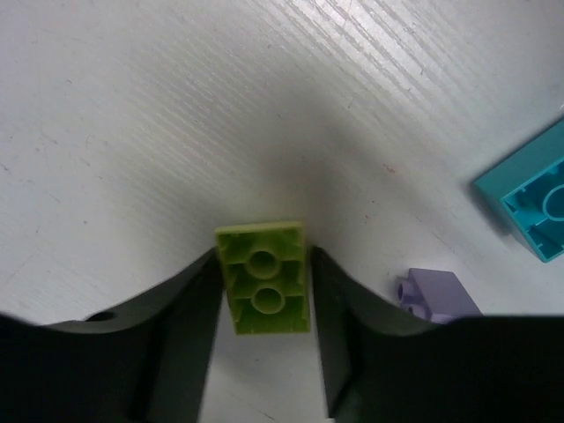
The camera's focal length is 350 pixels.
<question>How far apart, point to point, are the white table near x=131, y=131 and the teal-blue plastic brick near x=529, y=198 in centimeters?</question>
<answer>14.7</answer>
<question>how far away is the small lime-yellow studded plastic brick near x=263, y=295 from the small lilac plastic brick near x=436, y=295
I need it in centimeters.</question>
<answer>6.7</answer>
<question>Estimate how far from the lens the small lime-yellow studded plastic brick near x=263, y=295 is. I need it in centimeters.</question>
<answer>13.9</answer>
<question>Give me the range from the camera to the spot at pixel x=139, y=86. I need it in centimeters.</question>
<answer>12.9</answer>
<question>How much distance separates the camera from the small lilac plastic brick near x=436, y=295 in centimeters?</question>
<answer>13.2</answer>
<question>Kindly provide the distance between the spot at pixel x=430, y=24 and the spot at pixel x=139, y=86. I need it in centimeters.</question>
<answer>10.5</answer>
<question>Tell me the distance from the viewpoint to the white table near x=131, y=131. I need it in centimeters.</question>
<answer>13.6</answer>
